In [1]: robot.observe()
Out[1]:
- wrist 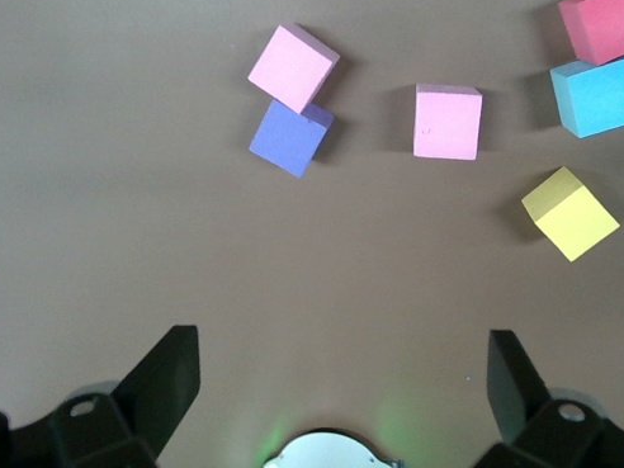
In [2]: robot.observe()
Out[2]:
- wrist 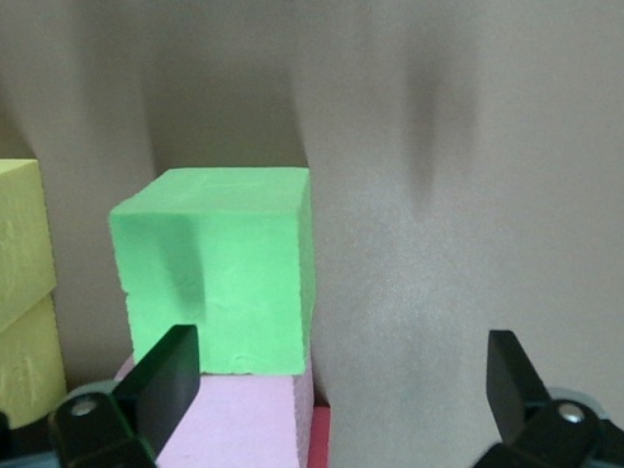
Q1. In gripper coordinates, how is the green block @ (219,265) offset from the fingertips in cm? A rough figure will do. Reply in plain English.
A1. Seen from the gripper's frame, the fingertips reach the green block @ (219,265) by moving 4 cm to the left, 3 cm up and 1 cm back.

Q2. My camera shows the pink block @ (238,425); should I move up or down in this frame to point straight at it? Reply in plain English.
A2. In image space, the end effector points at the pink block @ (238,425) after moving down.

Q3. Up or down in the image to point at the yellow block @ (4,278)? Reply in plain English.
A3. In the camera picture, the jaws need to travel toward the yellow block @ (4,278) by going up.

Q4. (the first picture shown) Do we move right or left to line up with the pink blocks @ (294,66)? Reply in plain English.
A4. The lateral correction needed for the pink blocks @ (294,66) is to the left.

